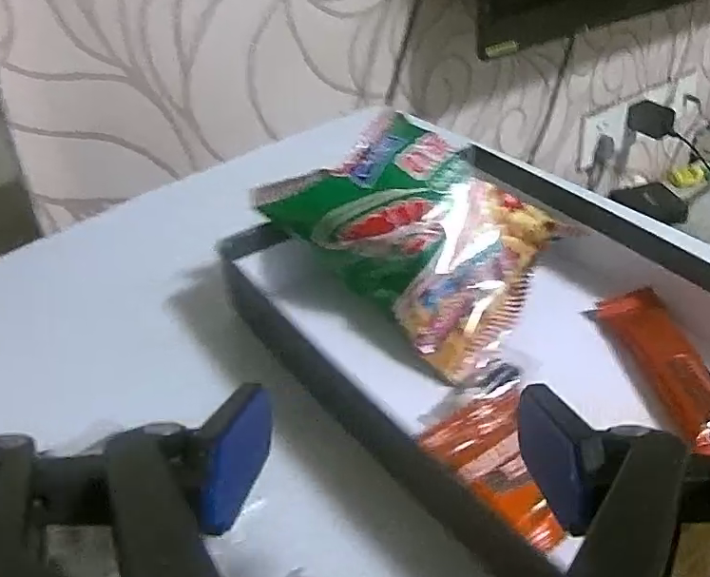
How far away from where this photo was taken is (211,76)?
59.8 cm

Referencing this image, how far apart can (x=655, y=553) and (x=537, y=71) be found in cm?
85.9

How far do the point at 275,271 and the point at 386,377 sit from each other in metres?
0.088

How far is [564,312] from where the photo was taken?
0.344m

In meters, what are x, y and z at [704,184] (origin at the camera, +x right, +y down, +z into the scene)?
(0.608, -0.173, 1.113)

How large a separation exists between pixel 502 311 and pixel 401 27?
464 millimetres

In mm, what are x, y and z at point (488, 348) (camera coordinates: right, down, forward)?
(60, 27, 316)

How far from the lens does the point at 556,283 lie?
362mm

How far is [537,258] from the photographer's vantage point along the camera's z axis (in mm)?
346

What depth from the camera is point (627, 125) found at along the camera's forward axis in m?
1.019

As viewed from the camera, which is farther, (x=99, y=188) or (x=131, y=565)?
(x=99, y=188)

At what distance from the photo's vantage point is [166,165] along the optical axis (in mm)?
613

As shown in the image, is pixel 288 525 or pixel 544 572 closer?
pixel 544 572

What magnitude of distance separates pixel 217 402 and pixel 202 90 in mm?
371

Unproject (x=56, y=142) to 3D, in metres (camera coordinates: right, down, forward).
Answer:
(-0.249, -0.117, 0.540)

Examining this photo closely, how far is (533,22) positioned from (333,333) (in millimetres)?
500

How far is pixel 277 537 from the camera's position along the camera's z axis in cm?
25.5

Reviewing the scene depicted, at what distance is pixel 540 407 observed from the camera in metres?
0.129

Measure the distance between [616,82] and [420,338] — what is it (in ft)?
2.624

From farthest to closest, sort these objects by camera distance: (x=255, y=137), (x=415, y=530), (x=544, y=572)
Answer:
(x=255, y=137)
(x=415, y=530)
(x=544, y=572)

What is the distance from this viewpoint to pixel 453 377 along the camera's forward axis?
1.008ft

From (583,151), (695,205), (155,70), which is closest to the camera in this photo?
(155,70)

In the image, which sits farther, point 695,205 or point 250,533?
point 695,205
